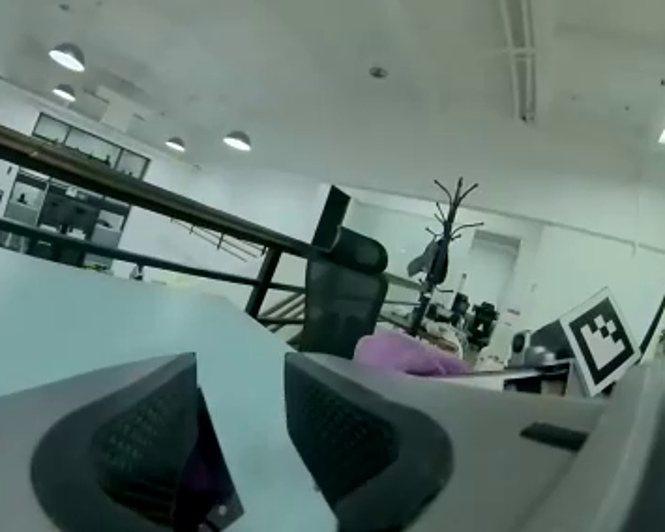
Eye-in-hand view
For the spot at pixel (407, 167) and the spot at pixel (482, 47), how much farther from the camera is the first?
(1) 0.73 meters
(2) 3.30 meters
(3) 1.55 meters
(3)

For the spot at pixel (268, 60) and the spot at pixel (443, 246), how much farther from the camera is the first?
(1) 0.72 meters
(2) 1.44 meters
(2)

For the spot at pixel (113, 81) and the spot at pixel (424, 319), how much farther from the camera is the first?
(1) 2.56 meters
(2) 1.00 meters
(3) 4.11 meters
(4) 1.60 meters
(4)

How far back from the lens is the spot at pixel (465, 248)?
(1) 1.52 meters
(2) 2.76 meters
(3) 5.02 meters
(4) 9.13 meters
(3)

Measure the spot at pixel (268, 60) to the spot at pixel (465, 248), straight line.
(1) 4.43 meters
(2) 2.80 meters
(1)

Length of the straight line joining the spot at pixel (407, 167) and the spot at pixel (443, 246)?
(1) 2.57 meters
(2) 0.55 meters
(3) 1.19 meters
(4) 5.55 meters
(1)

